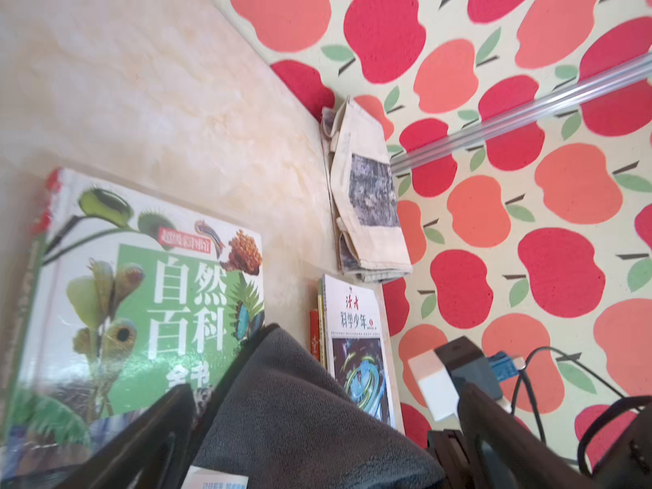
**0.04m: is point 154,470 farther than that from the camera? Format: JSON**
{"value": true}

**From the camera, how far is point 388,270, in meters? Format: JSON**
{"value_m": 0.562}

**Say the depth of point 174,69. Measure in meters. Format: JSON**
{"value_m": 0.297}

**For this image, determine the depth of point 218,417. Measure in meters. Format: JSON**
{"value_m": 0.217}

